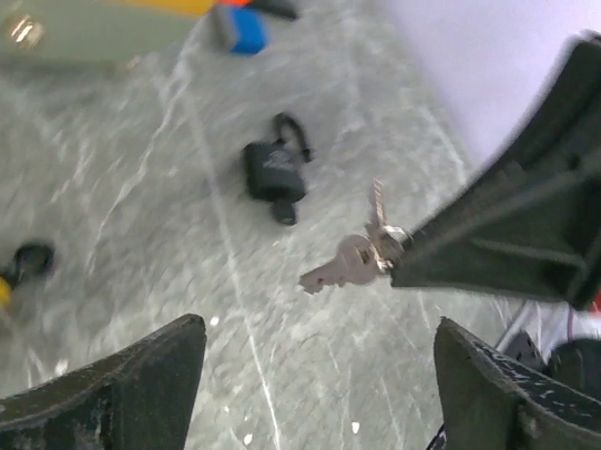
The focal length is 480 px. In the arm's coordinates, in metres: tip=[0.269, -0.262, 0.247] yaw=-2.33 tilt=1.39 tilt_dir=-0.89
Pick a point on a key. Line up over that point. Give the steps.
Key: at (354, 268)
Going straight down, the gripper lands at: (117, 416)
Error right in the picture ≈ 0.033 m
Error up in the picture ≈ 0.038 m
Picture right, in the arm's axes = (cos(yaw), sin(yaw)) = (cos(-2.33), sin(-2.33)) = (-0.688, -0.725)
Picture up, in the arm's axes = (-sin(yaw), cos(yaw)) = (0.725, -0.688)
Move = error right · picture right + error up · picture up = 0.033 · (-0.688, -0.725) + 0.038 · (0.725, -0.688) = (0.005, -0.050) m
Goal = tip + move = (0.269, -0.262) + (0.005, -0.050) = (0.274, -0.312) m
Distance to move = √(0.005² + (-0.050)²) = 0.050 m
Lined up before the move (within 0.02 m)? 0.050 ≥ 0.02, so no
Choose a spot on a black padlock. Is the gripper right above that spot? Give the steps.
Black padlock: at (272, 163)
Going straight down, the gripper lands at: (117, 416)
Error right in the picture ≈ 0.079 m
Error up in the picture ≈ 0.228 m
Picture right, in the arm's axes = (cos(yaw), sin(yaw)) = (cos(-2.33), sin(-2.33)) = (-0.688, -0.725)
Picture up, in the arm's axes = (-sin(yaw), cos(yaw)) = (0.725, -0.688)
Move = error right · picture right + error up · picture up = 0.079 · (-0.688, -0.725) + 0.228 · (0.725, -0.688) = (0.111, -0.214) m
Goal = tip + move = (0.269, -0.262) + (0.111, -0.214) = (0.380, -0.476) m
Distance to move = √(0.111² + (-0.214)²) = 0.241 m
Lined up (within 0.02 m)? 0.241 ≥ 0.02, so no
